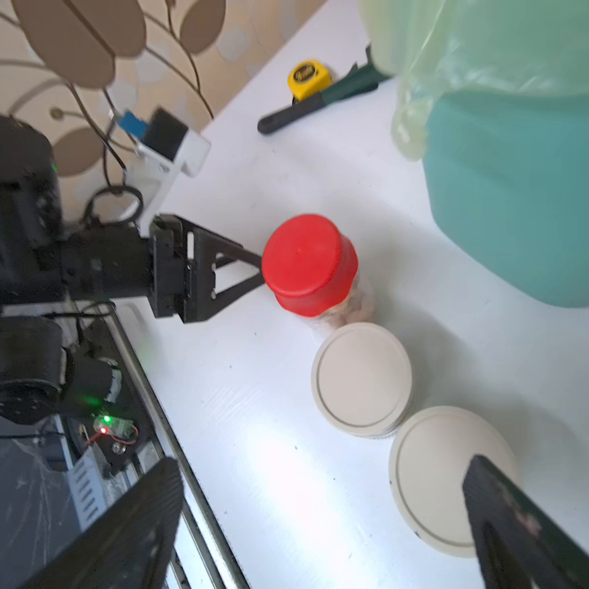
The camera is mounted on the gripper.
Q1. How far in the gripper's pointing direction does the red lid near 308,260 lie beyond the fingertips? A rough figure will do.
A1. 16 centimetres.

